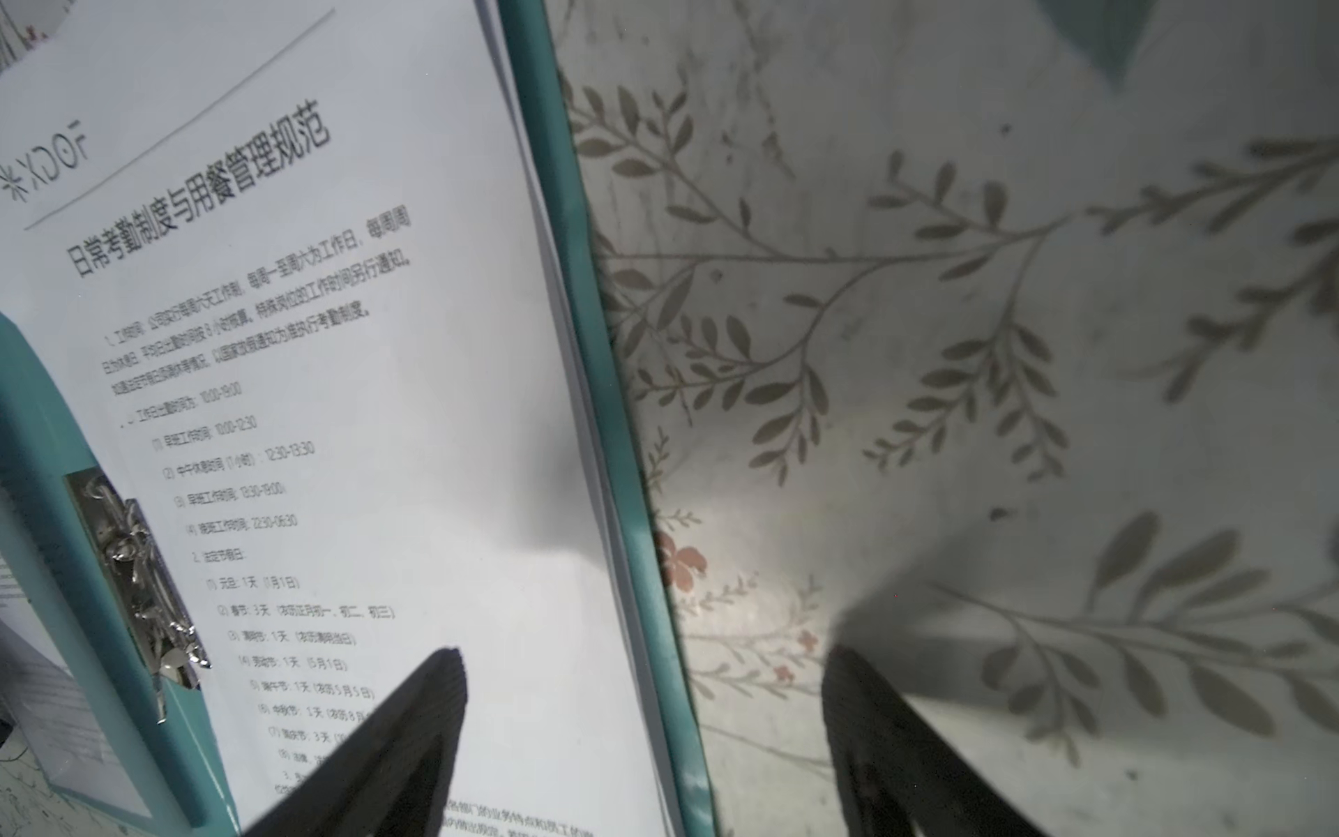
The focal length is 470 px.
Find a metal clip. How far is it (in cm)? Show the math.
Position in the image: (155, 614)
Edge pixels: (98, 468), (181, 685)
Size in the image = √((181 - 98)² + (685 - 468)²) = 232 px
Physical size ≈ 9.5 cm
Depth = focal length · physical size / size in the image = 470 · 9.5 / 232 = 19.2 cm
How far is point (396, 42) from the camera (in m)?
0.096
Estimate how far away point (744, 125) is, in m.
0.078
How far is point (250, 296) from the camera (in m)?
0.127
